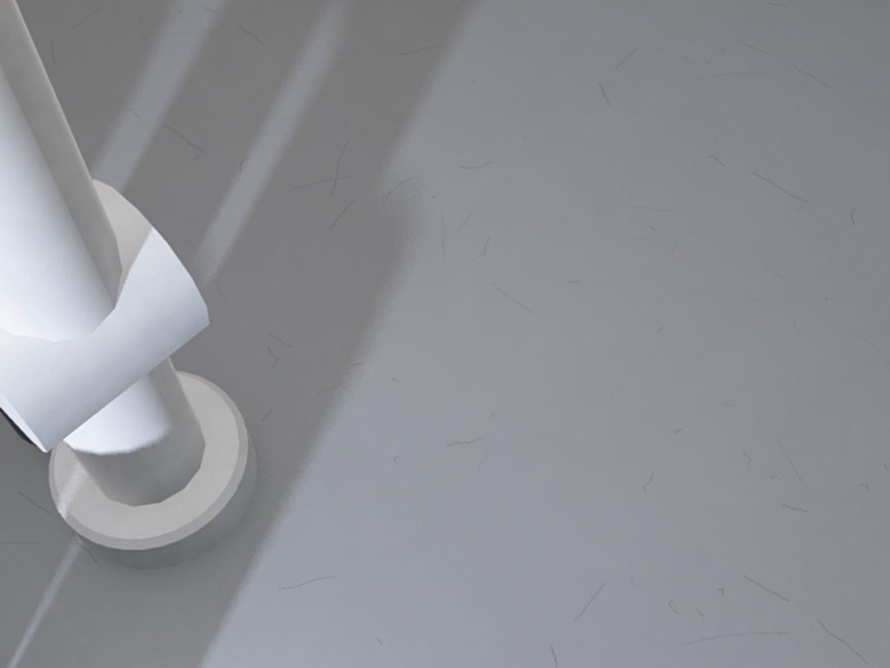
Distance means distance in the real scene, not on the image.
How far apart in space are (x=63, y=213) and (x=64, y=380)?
0.08m

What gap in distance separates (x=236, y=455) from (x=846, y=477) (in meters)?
0.32

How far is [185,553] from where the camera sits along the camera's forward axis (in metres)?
0.56

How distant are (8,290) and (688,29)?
0.54m

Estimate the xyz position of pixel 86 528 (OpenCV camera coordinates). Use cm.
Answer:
(-17.7, 9.6, 55.1)

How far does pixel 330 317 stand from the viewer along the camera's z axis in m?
0.65

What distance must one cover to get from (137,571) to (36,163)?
0.924 ft

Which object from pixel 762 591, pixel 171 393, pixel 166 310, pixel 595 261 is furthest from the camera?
pixel 595 261

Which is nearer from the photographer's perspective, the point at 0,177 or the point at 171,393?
the point at 0,177

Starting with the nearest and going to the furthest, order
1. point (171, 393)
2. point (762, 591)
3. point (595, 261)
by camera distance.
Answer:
point (171, 393)
point (762, 591)
point (595, 261)

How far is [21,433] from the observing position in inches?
23.91

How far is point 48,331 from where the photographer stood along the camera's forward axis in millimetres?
418

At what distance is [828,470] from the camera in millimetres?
593

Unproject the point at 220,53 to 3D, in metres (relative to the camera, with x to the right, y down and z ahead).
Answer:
(-0.156, -0.194, 0.775)

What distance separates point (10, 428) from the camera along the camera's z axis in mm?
621

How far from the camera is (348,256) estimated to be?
67.8 cm

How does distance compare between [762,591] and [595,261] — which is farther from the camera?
[595,261]

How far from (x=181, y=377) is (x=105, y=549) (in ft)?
0.32

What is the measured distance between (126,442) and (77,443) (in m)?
0.02

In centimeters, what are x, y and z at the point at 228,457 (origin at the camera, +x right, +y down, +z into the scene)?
(-11.0, 6.3, 56.8)

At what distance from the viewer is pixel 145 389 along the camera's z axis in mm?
486

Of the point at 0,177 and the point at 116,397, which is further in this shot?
the point at 116,397

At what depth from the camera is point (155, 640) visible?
55.5 centimetres
